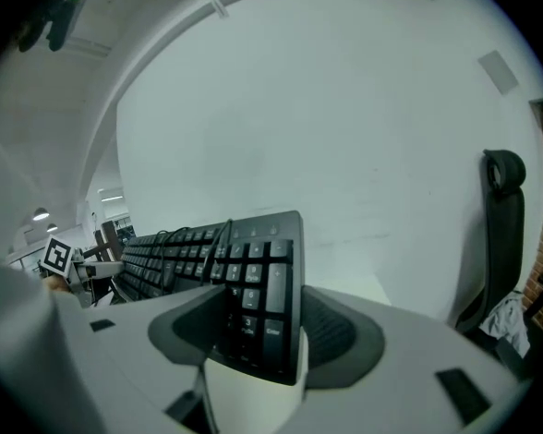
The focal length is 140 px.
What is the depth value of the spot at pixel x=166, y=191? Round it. 56 cm
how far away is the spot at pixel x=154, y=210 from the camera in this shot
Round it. 62 cm
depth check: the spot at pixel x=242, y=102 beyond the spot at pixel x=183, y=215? no
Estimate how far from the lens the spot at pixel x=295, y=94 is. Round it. 35 cm
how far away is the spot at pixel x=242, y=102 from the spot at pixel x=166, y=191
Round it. 52 cm
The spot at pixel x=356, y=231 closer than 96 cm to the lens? yes
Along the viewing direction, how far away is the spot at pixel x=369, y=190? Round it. 36 cm
